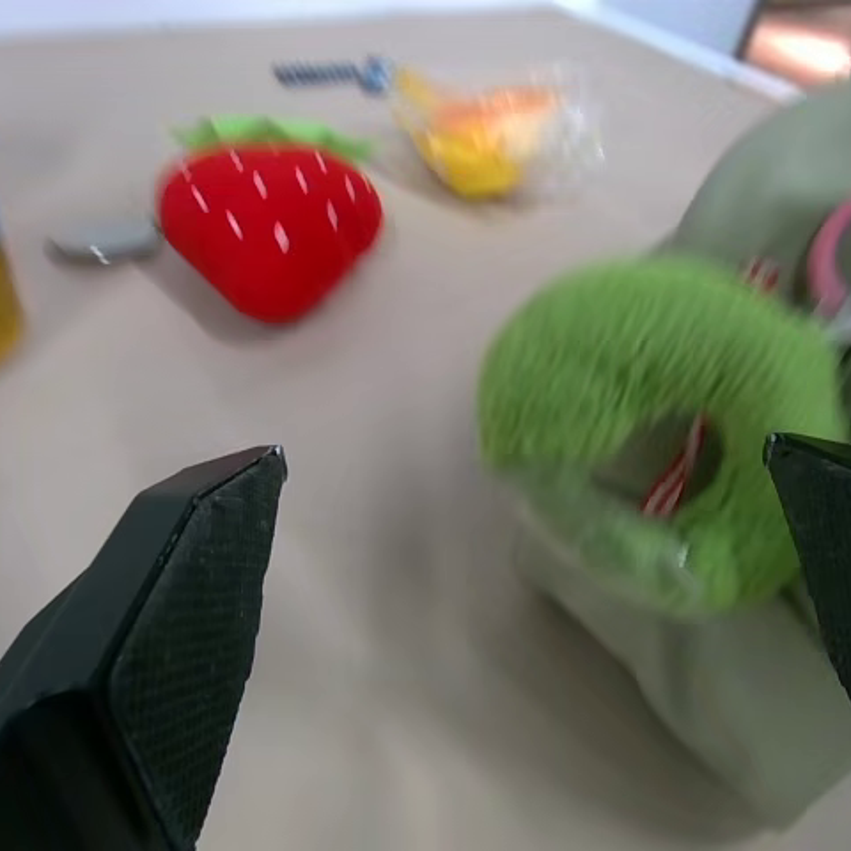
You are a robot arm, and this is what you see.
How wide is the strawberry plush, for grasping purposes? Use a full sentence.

A gripper closing on the strawberry plush needs an opening of about 0.072 m.

